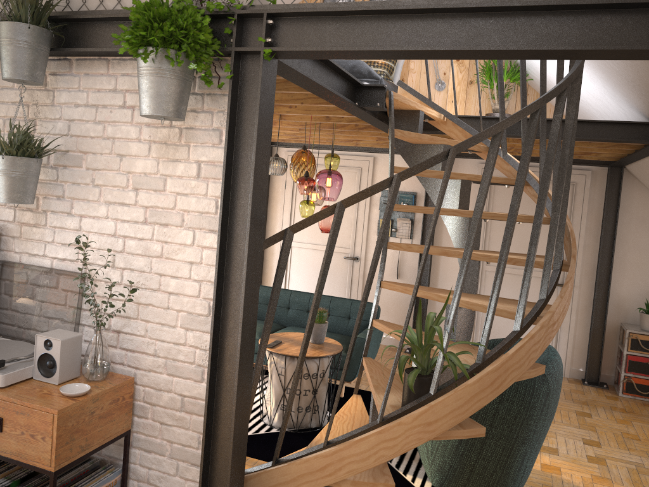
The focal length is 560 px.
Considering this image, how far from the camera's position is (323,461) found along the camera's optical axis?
91.2 inches

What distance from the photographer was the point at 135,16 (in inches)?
79.5

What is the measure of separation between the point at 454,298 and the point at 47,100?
2059 millimetres

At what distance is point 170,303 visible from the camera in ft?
7.90

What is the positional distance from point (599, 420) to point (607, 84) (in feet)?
9.81

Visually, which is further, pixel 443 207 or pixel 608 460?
pixel 608 460

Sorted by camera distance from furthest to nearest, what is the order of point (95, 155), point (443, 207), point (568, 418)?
point (568, 418) → point (443, 207) → point (95, 155)

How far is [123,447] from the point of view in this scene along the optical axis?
8.03ft

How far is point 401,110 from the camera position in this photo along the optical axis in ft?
12.7

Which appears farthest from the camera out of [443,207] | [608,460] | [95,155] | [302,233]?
[302,233]

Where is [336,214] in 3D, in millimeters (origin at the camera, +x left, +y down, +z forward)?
(-51, -21, 2325)

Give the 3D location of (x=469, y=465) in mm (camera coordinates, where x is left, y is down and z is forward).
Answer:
(-876, 1478, 3384)

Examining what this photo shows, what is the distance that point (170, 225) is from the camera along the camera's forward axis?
240 cm

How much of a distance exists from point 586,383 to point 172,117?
18.3 ft

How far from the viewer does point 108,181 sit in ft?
8.22

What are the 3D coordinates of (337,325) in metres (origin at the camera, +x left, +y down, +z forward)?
(-0.13, 1.05, 5.59)

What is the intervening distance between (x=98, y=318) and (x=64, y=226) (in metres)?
0.46

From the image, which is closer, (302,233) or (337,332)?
(337,332)

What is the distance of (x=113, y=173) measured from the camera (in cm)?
250

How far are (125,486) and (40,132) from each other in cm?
165

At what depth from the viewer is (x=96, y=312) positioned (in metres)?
2.33

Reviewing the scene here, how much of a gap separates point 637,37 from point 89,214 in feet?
7.40
